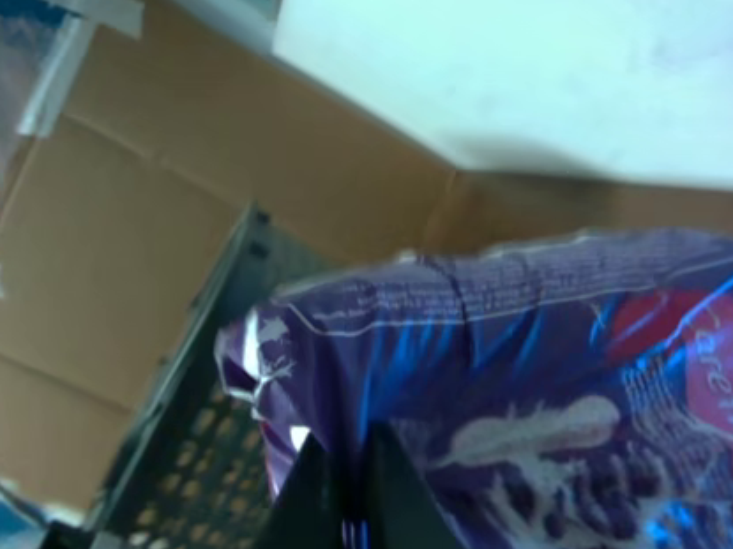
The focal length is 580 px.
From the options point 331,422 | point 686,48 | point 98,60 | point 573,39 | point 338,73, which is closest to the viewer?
point 331,422

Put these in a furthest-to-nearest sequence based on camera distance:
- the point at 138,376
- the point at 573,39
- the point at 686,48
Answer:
the point at 138,376
the point at 573,39
the point at 686,48

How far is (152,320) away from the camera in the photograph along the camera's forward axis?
94.0 centimetres

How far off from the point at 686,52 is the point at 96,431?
1.002 metres

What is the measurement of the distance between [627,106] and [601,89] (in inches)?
0.86

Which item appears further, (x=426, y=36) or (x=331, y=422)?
(x=426, y=36)

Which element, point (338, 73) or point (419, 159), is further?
point (419, 159)

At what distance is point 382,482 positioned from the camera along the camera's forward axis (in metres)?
0.071

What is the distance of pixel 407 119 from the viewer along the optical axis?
2.714ft

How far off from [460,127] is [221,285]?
0.368 metres

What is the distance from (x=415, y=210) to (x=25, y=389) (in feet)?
2.373

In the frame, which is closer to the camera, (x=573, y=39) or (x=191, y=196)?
(x=573, y=39)

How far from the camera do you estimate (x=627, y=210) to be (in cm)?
50.7

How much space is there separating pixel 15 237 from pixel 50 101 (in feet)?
0.736

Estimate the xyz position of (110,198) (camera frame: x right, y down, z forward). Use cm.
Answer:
(-41.0, -12.1, 89.2)

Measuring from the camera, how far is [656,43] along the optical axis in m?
0.297

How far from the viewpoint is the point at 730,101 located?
1.017 ft

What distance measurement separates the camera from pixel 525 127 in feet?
1.815

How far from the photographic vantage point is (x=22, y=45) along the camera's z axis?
82.5 centimetres

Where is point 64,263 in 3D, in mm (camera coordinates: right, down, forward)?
(-491, -17, 904)

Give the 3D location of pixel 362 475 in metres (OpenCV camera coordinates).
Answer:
(-0.001, 0.027, 0.077)

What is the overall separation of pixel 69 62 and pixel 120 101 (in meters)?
0.093

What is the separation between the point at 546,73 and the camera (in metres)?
0.412
